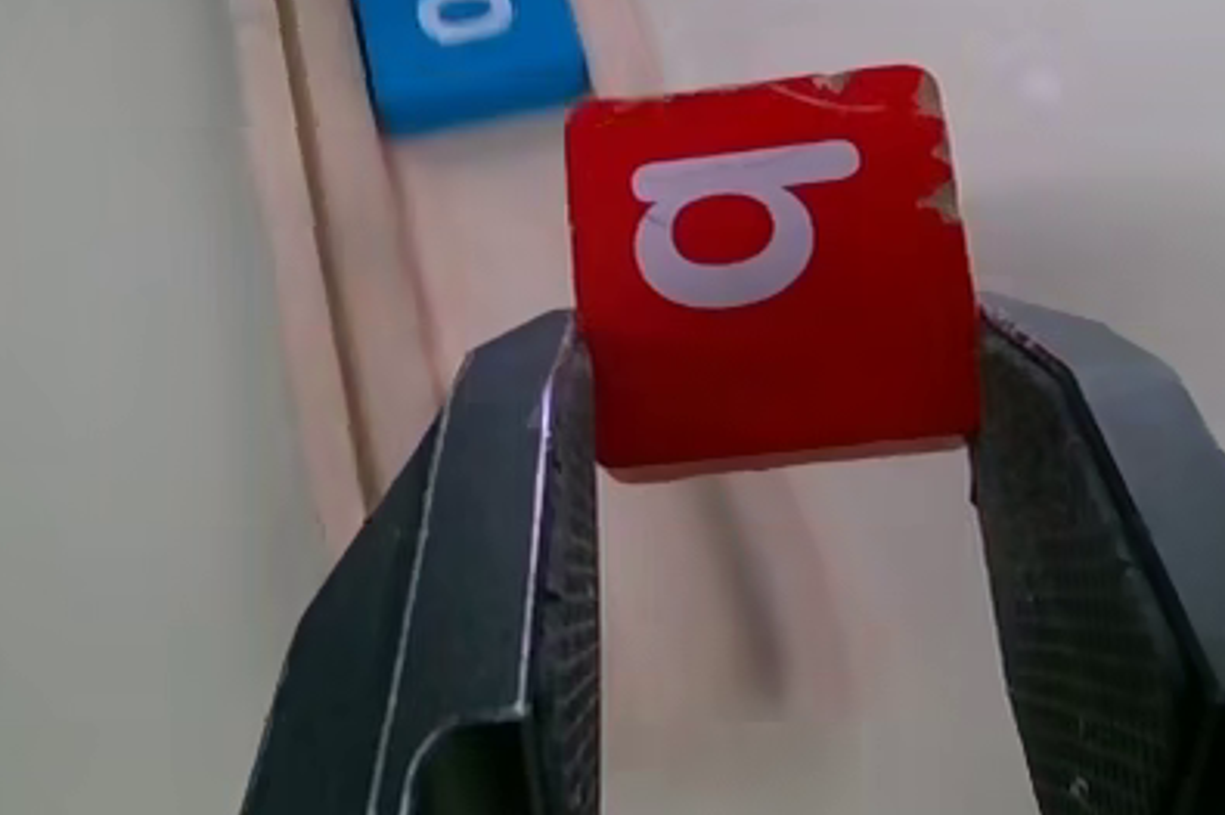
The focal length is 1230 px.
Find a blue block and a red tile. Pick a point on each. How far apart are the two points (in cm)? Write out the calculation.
Blue block: at (466, 20), depth ≈ 18.6 cm
Red tile: at (776, 320), depth ≈ 9.4 cm
Gap in the image plane ≈ 5.6 cm
Depth gap = 18.6 − 9.4 = 9.2 cm
Distance = √(gap in the image plane² + depth gap²) = √(5.6² + 9.2²) = 10.8 cm
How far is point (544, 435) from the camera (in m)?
0.08
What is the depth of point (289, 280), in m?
0.17
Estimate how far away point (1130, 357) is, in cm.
7.9
